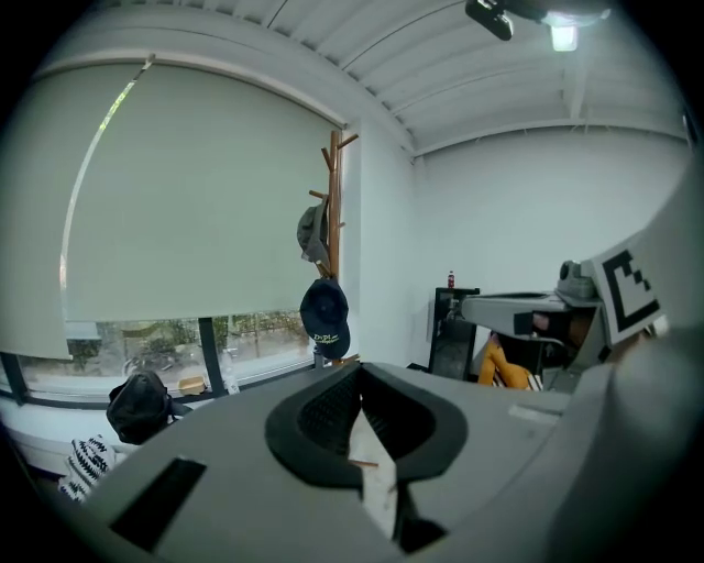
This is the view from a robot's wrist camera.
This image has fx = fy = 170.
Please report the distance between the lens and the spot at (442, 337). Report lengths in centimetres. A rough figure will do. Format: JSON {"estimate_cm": 142}
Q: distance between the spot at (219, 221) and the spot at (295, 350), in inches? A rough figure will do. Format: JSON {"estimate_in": 44}
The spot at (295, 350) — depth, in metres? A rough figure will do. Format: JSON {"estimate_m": 1.31}
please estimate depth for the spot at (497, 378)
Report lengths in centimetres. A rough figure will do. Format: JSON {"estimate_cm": 86}
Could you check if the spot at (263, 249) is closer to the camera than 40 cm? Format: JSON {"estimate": false}
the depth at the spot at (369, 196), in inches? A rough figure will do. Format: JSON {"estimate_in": 49}
